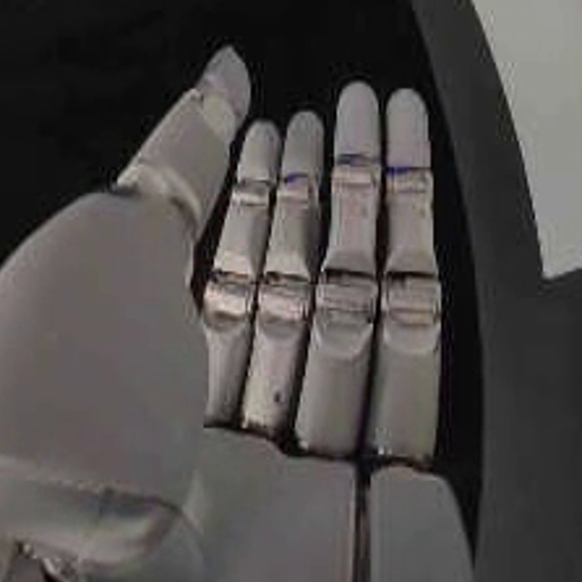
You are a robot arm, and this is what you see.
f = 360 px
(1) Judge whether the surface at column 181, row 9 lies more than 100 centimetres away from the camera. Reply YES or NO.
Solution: NO
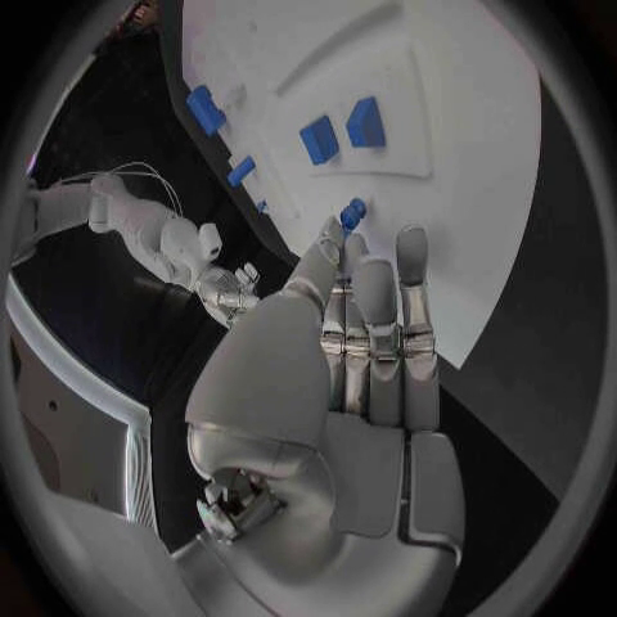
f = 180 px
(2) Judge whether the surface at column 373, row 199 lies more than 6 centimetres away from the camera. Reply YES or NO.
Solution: YES
